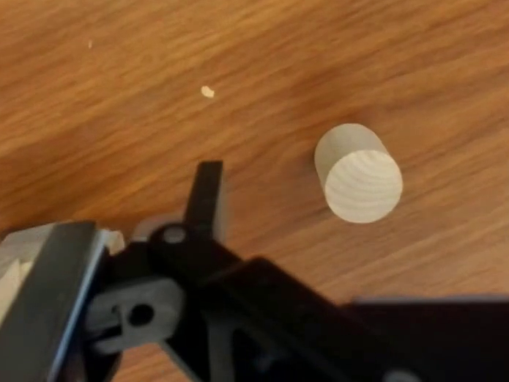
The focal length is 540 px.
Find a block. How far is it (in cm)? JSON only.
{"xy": [354, 163], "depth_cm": 19.1}
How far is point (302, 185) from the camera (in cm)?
22.3
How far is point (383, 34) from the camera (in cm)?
20.6
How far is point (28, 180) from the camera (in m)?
0.218
